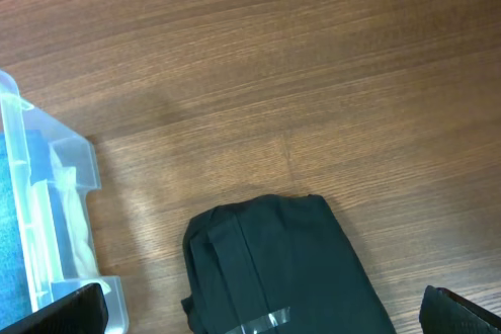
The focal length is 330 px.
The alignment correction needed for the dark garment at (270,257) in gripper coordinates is 0.2 cm to the left and 12.5 cm down.
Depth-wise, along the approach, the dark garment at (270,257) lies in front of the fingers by 18.3 cm.
